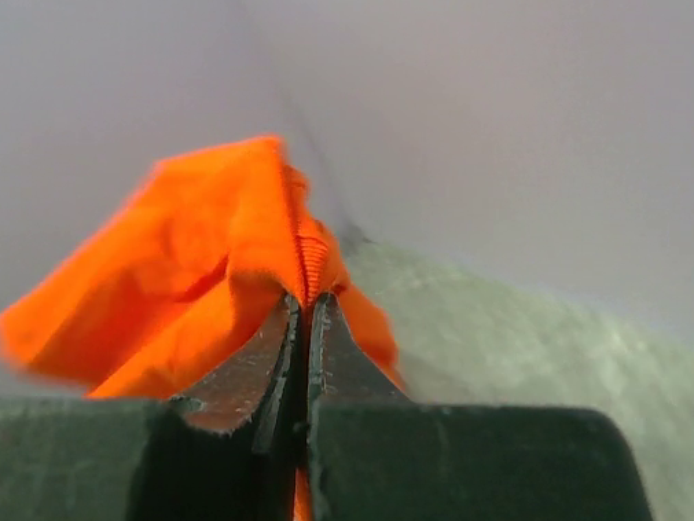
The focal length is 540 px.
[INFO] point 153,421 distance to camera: 3.4cm
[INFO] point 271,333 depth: 11.2cm
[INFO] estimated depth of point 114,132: 63.8cm
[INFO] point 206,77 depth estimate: 70.0cm
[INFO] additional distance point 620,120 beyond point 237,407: 38.1cm
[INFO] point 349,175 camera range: 84.1cm
